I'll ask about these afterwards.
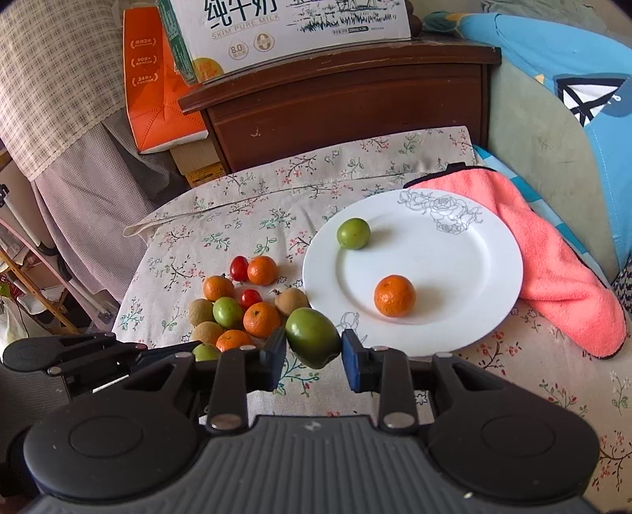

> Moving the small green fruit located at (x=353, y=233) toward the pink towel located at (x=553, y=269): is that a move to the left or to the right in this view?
right
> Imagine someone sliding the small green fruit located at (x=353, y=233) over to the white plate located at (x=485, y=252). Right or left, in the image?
right
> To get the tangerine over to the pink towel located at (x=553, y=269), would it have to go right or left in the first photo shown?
right
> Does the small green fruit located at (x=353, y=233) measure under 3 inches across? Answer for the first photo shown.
yes
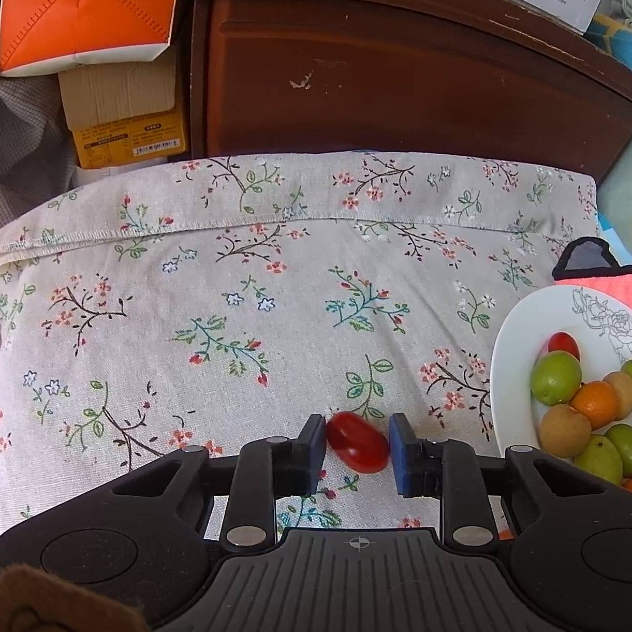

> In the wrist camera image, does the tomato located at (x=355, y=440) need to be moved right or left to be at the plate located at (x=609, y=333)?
right
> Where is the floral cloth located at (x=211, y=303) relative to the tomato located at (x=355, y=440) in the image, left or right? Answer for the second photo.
left
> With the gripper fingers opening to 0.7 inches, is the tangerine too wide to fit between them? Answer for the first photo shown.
yes
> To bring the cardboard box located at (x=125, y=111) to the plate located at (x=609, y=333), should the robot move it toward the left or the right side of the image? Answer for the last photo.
right
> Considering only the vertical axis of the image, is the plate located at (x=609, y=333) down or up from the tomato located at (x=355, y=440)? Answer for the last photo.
up
